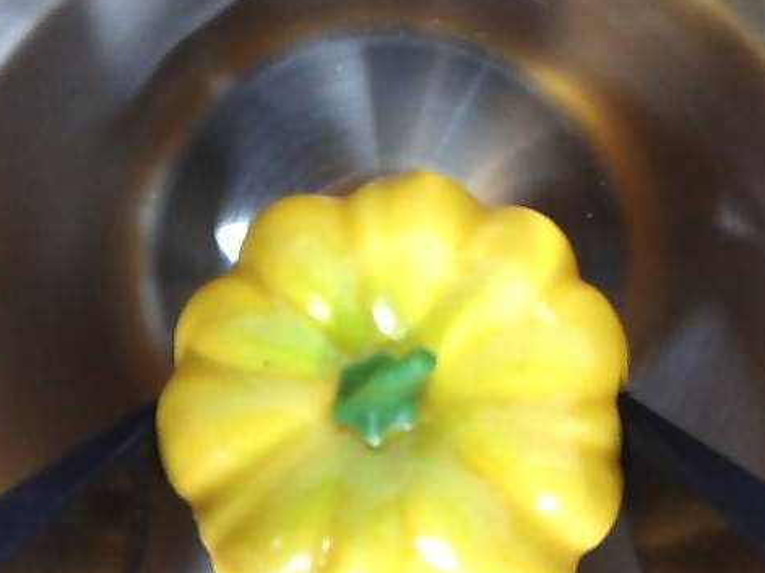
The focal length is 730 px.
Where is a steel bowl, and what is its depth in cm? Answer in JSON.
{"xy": [51, 184], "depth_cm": 14.2}
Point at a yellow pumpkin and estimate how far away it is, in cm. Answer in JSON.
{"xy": [390, 414], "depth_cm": 9.9}
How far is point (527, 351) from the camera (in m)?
0.108
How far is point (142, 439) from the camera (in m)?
0.108
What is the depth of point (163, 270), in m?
0.185
